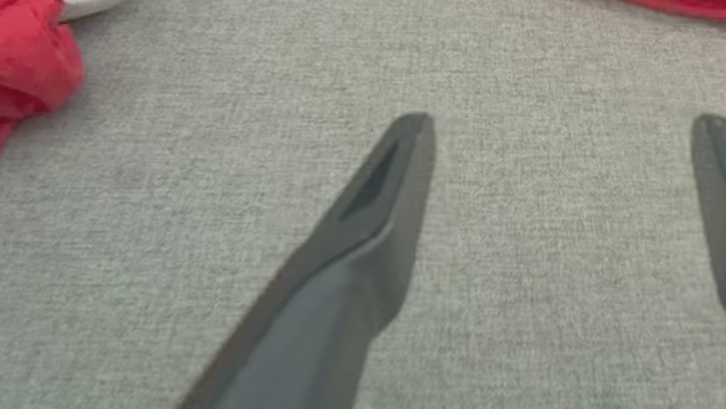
1. How far from the camera would you say the surface at (161, 335) is (millimeters)? No need to be exact.
About 174 millimetres.
2. What is the depth value of the surface at (543, 361) (millimeters)? No need to be exact.
About 155 millimetres.
3. Estimate how far the surface at (165, 100) lies from the surface at (401, 63) in the physical scene. (Unit: millimeters) No need to be exact.
About 71 millimetres.
4. Depth to the surface at (688, 332), please. (Unit: millimeters) No need to be exact.
About 152 millimetres.
5. How far apart are the surface at (479, 73) and the surface at (543, 361) in real space, point to point (millimeters)? No need to be exact.
About 93 millimetres.
6. Estimate the camera's range to the surface at (308, 364). (Unit: millimeters) No need to be exact.
About 73 millimetres.
7. Depth estimate for the surface at (479, 73), please. (Unit: millimeters) No need to be exact.
About 204 millimetres.
8. How far does the camera sit from the surface at (401, 63) (millimeters)? No need to be exact.
About 211 millimetres.
